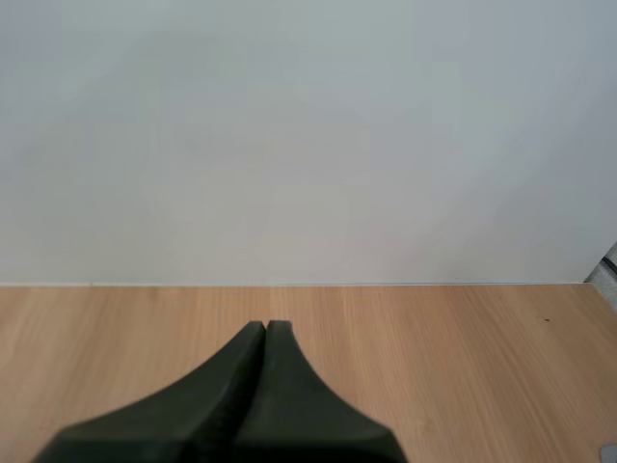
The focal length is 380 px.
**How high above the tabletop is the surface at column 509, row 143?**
~19.2 cm

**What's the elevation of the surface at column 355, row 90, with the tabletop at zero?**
~23.3 cm

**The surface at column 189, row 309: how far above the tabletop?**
~0.0 cm

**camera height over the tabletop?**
~33.8 cm

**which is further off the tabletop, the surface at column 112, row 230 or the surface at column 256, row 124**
the surface at column 256, row 124

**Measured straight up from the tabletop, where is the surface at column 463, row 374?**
~0.0 cm

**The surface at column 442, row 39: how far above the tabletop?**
~27.4 cm

